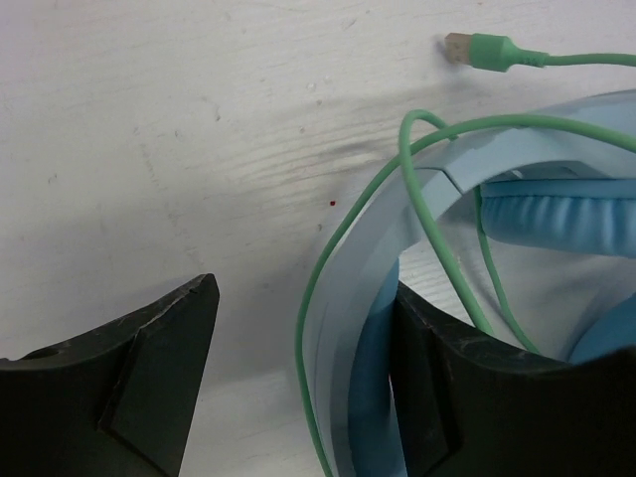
Prompt: In the actual world, the spot at pixel (610, 45) is how far from the spot at pixel (402, 346)? Use a full sentence.
Response: Taking depth into account, the spot at pixel (610, 45) and the spot at pixel (402, 346) are 19.7 centimetres apart.

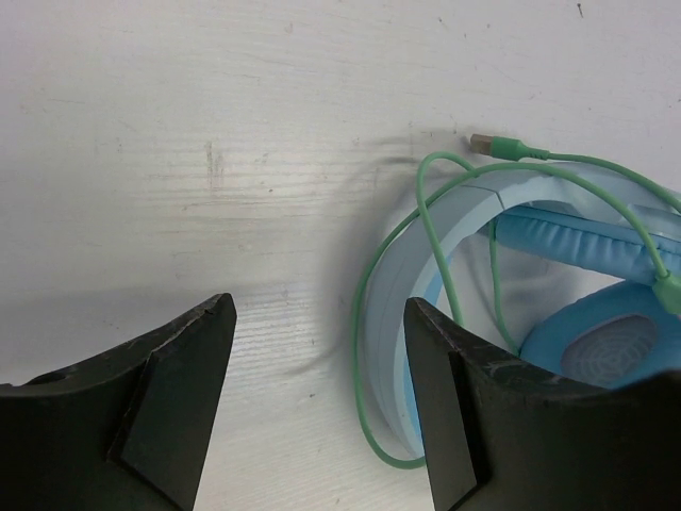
Prompt: In the actual world, the spot at pixel (132, 31) is how far from the spot at pixel (435, 60)? Use a full sentence.
Response: Taking depth into account, the spot at pixel (132, 31) and the spot at pixel (435, 60) are 15.7 centimetres apart.

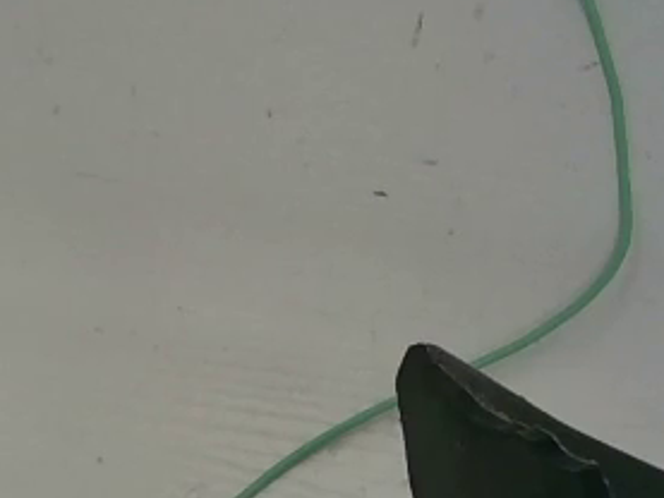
Prompt: In the actual world, the spot at pixel (5, 377) is how far from the spot at pixel (468, 250)? Use a full sentence.
Response: Taking depth into account, the spot at pixel (5, 377) and the spot at pixel (468, 250) are 16.7 centimetres apart.

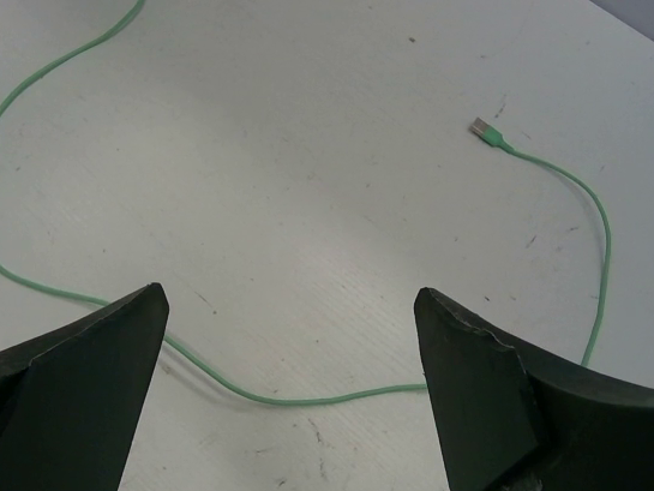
Prompt: In the actual world, the spot at pixel (5, 171) is how far from the spot at pixel (467, 342)? Use a full sentence.
Response: Taking depth into account, the spot at pixel (5, 171) and the spot at pixel (467, 342) are 36.4 centimetres apart.

